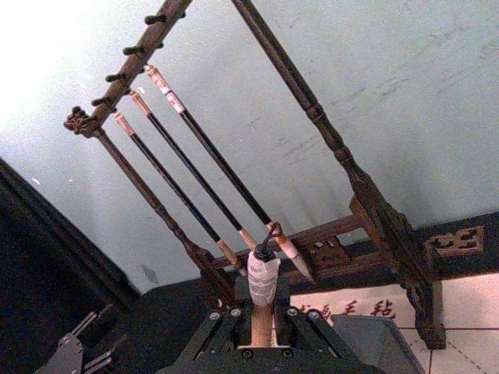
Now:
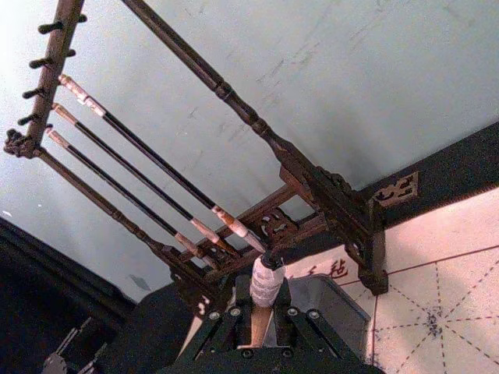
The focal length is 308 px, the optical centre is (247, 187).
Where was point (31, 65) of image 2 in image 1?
[124, 52]
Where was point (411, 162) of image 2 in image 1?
[473, 214]
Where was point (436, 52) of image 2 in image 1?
out of view
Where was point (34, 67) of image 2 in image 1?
[127, 54]
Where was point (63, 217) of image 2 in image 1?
[91, 197]
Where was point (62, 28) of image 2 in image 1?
[165, 21]
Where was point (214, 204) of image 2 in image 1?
[269, 220]
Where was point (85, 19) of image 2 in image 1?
[184, 16]
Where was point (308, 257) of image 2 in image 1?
[347, 289]
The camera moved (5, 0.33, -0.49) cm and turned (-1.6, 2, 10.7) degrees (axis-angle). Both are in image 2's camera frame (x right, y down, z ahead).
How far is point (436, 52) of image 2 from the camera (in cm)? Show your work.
Same point in image 1: out of view, so can't triangulate
Depth by eye ≈ 26.9 cm
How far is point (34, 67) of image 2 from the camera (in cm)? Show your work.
Same point in image 1: (127, 54)
Lens distortion: small
Corrected for the turn = (127, 54) rotated by (1.6, -2, -10.7) degrees = (89, 68)
Disparity in x = 89 − 34 = 55 px
Pixels from centre = 89 − 247 = -158 px
Depth = (focal length × move right − pixels from centre × move ahead) / disparity = (308 × 5 − (-158) × (-0.49)) / 55 = (1540 − 77.42) / 55 = 1462.58 / 55 = 26.6 cm
